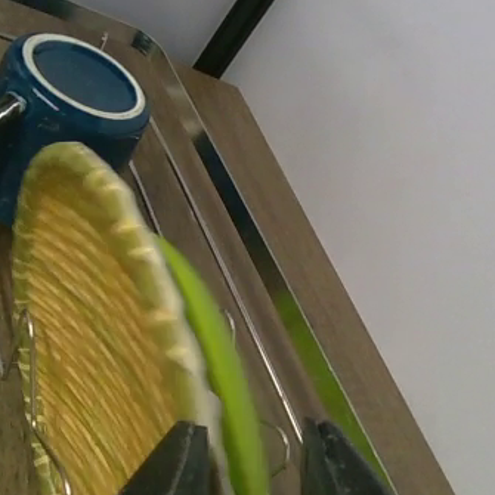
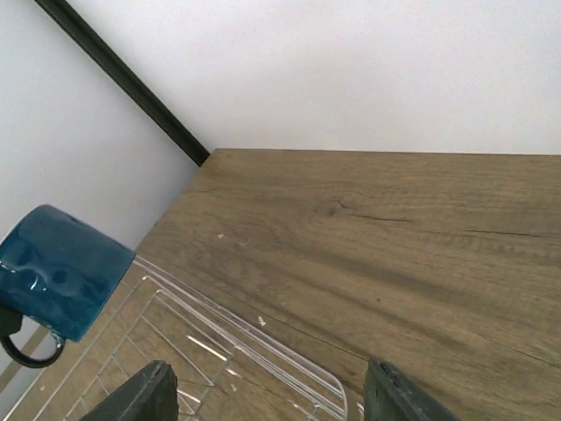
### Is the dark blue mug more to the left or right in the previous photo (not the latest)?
left

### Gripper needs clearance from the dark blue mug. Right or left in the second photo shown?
right

